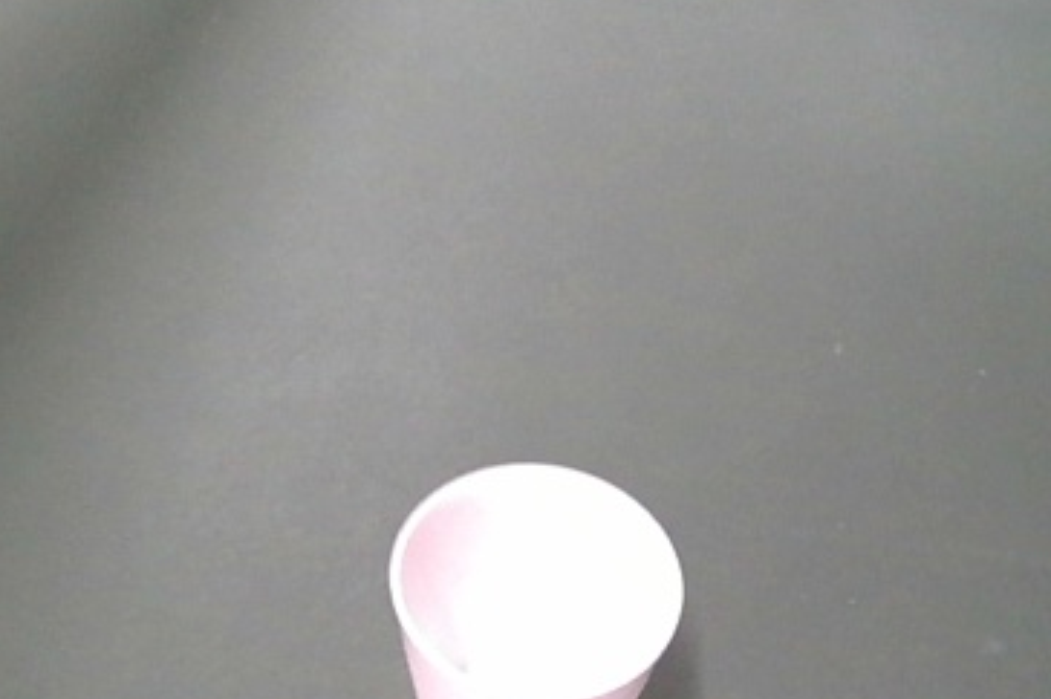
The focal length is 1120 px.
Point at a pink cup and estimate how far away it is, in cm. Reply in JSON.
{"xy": [538, 582], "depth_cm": 33.5}
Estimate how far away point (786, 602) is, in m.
0.40
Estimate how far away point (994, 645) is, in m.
0.39
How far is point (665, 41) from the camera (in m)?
0.66
